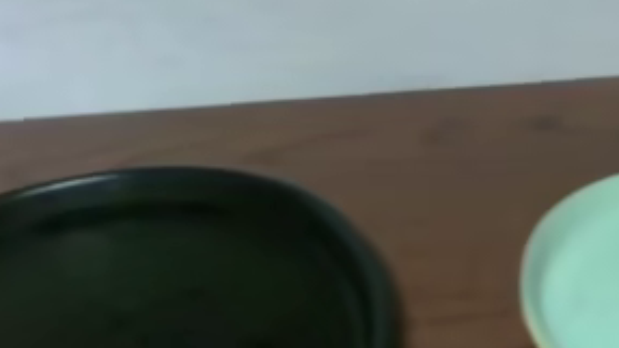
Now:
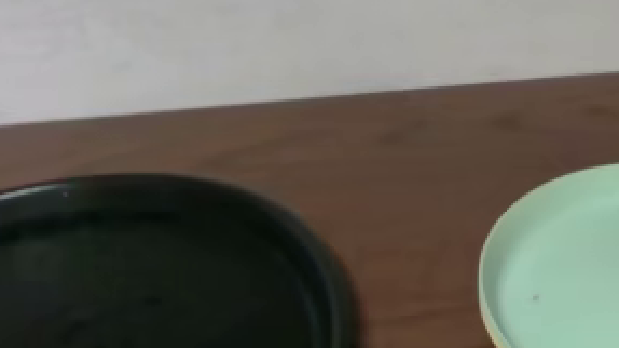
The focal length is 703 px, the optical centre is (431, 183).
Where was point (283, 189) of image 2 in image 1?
[326, 185]
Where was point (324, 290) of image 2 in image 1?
[367, 287]
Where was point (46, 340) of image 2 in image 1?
[95, 328]
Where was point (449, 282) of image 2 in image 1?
[491, 282]
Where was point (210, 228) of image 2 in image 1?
[254, 222]
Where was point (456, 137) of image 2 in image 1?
[498, 137]
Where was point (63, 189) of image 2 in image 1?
[112, 180]
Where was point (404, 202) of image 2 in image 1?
[446, 200]
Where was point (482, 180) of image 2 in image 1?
[524, 180]
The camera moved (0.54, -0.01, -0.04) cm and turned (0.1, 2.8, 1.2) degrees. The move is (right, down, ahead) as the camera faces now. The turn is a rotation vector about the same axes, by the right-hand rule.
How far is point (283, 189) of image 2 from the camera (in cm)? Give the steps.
Same point in image 1: (326, 185)
Lens distortion: small
Corrected for the turn = (326, 185) rotated by (-0.1, -2.8, -1.2) degrees = (291, 189)
Parallax in x = 291 − 283 = 8 px, too small to triangulate
Estimated depth ≈ 48.5 cm
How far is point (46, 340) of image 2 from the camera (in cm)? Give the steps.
Same point in image 1: (95, 328)
Lens distortion: small
Corrected for the turn = (95, 328) rotated by (-0.1, -2.8, -1.2) degrees = (55, 340)
Parallax in x = 55 − 46 = 9 px, too small to triangulate
Estimated depth ≈ 36.3 cm
